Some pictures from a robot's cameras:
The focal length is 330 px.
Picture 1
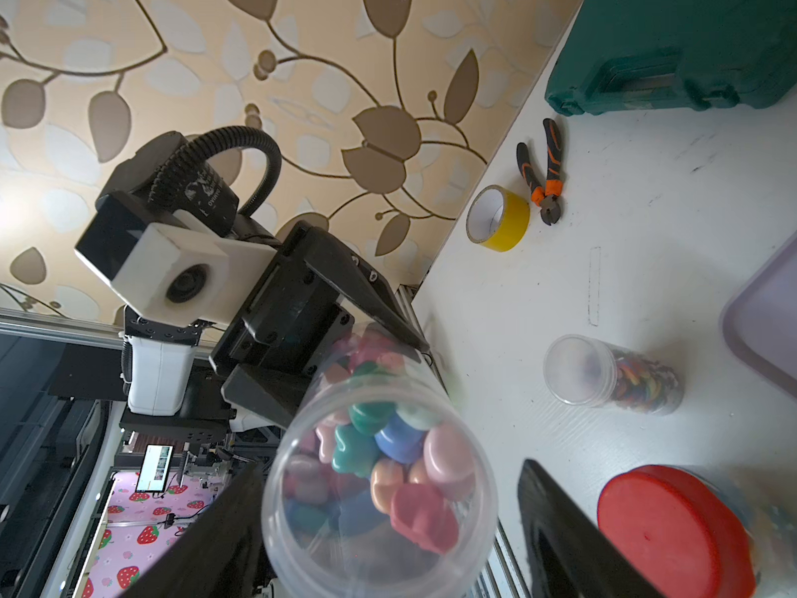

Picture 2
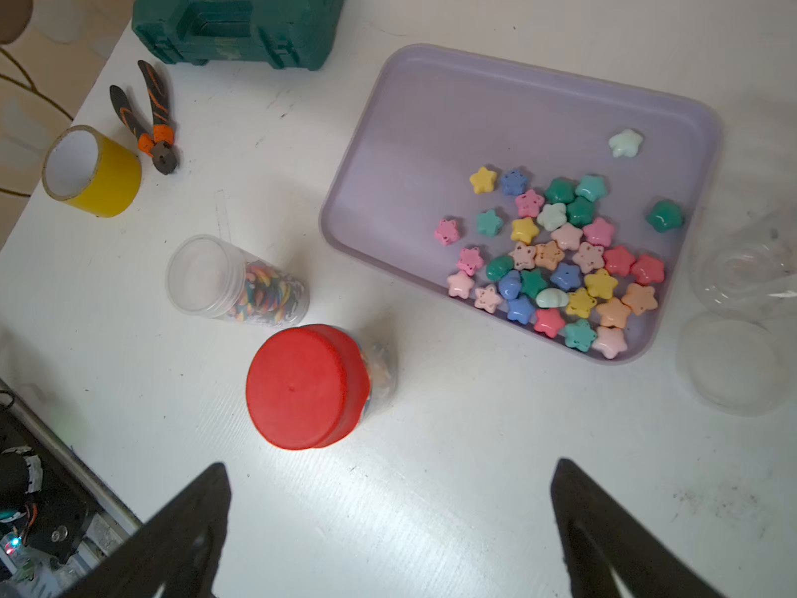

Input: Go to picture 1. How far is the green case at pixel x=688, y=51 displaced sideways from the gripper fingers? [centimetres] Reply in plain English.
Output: The TCP must translate sideways to align with the green case at pixel x=688, y=51, by 27.7 centimetres right.
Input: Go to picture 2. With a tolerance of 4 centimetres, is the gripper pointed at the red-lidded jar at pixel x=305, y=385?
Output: no
